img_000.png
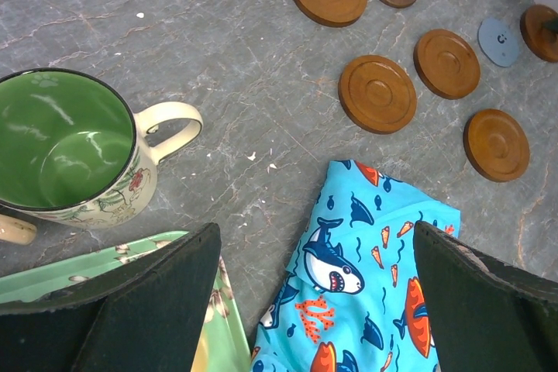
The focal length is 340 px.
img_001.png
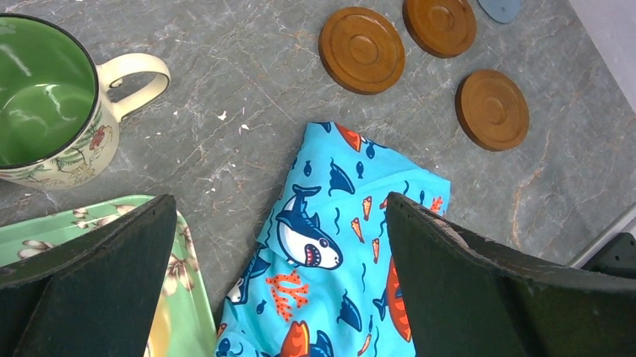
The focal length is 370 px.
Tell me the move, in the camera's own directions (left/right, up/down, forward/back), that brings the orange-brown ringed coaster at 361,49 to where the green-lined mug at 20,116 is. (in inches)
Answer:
12.5 inches left, then 3.6 inches down, then 4.8 inches back
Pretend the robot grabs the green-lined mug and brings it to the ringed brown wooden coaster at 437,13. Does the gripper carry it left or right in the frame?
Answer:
right
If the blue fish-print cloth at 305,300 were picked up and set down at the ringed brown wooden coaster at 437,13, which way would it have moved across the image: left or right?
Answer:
right
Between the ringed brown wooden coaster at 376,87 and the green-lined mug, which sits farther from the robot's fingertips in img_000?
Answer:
the ringed brown wooden coaster
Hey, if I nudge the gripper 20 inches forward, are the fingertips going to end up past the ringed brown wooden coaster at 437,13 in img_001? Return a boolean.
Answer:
true
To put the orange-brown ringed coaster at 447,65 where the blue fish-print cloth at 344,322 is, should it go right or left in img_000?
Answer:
left
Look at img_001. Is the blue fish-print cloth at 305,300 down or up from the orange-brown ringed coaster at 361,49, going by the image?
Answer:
down
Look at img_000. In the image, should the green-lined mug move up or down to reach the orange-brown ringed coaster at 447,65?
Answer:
up
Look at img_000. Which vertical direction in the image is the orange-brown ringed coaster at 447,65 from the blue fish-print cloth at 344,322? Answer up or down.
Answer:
up
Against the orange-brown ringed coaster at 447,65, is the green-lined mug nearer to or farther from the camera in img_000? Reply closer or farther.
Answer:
closer
